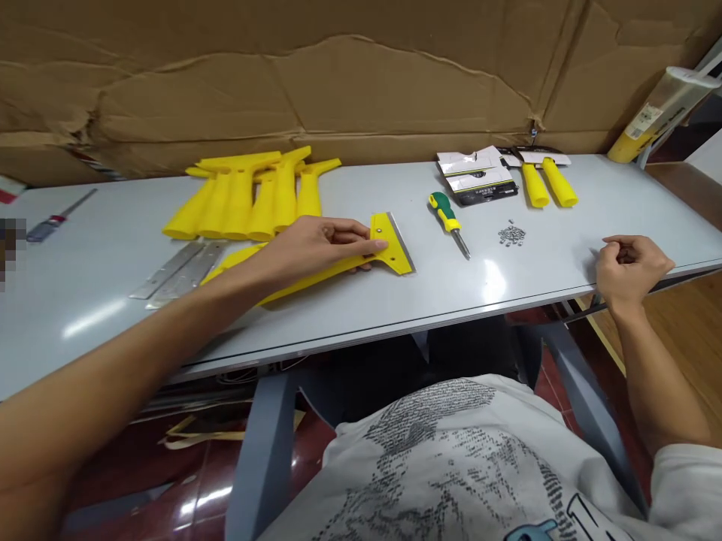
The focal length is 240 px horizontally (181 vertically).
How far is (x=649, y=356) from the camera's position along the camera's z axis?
0.186 meters

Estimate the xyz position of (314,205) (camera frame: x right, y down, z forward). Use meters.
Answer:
(-0.060, -0.126, 0.412)

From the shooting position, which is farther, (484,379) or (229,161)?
(229,161)

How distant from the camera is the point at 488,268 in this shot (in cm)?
28.7

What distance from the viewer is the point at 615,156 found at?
0.332 metres

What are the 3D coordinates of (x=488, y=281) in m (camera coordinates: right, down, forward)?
(0.153, 0.021, 0.279)

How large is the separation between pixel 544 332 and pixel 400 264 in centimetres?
36.4

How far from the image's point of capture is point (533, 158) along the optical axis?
352mm

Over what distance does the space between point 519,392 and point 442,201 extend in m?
0.458

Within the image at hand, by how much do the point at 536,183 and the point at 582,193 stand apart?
9.6cm

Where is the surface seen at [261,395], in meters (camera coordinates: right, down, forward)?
(-0.141, 0.263, 0.490)

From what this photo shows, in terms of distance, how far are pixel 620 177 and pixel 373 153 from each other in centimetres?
47.1

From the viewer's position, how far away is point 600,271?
0.700 feet

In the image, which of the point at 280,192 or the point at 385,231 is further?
the point at 280,192

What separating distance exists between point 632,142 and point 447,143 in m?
0.361

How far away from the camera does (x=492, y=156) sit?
0.368 metres

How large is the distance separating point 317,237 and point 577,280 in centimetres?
32.0

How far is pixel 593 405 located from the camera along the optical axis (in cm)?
26.9

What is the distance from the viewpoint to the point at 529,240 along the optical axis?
0.945 ft

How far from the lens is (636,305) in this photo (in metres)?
0.192
